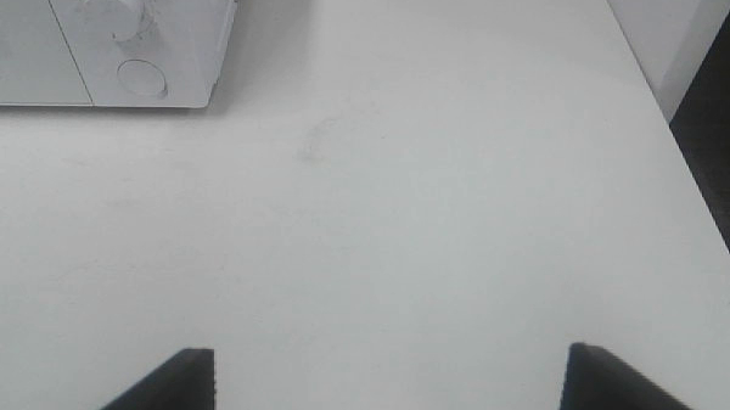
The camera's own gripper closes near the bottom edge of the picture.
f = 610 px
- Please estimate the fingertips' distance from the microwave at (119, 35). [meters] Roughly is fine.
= 0.40
